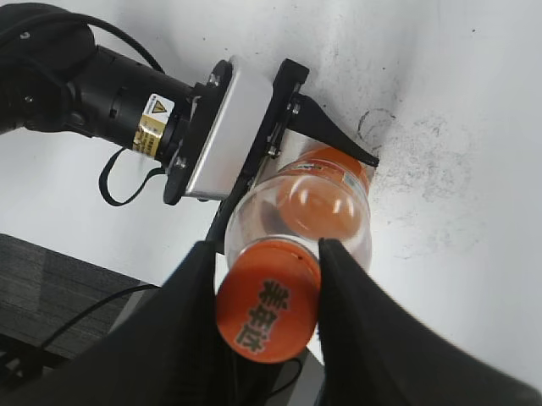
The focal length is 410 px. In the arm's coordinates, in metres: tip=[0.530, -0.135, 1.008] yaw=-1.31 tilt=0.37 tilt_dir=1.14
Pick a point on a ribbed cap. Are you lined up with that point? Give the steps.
Ribbed cap: pixel (268, 315)
Going straight down, the gripper lands at: (268, 273)
Gap right in the image: about 0.005 m
Gap up in the image: about -0.004 m
Image right, in the arm's axes = (cos(yaw), sin(yaw)) = (cos(-1.31), sin(-1.31)) = (0.258, -0.966)
Image up, in the arm's axes = (-sin(yaw), cos(yaw)) = (0.966, 0.258)
Move = gap right * image right + gap up * image up = 0.005 * (0.258, -0.966) + (-0.004) * (0.966, 0.258) = (-0.003, -0.006) m
New position = tip + move = (0.530, -0.135) + (-0.003, -0.006) = (0.527, -0.141) m
Distance to move = sqrt((-0.003)^2 + (-0.006)^2) = 0.007 m
Lined up (within 0.02 m)? 0.007 < 0.02, so yes
